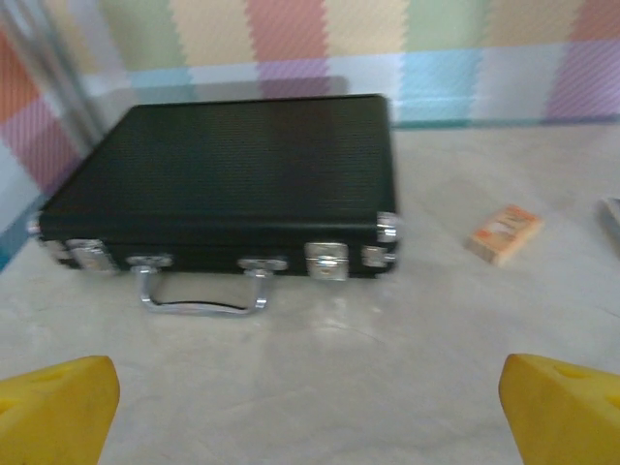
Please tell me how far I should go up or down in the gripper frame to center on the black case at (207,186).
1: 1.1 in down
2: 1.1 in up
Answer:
1
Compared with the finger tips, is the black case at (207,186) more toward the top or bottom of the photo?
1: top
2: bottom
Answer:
1
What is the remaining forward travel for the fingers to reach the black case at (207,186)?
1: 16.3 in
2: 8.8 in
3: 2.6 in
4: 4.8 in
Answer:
2
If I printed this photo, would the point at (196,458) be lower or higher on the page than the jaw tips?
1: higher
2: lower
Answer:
2
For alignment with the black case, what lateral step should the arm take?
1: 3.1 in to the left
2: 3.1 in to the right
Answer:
1
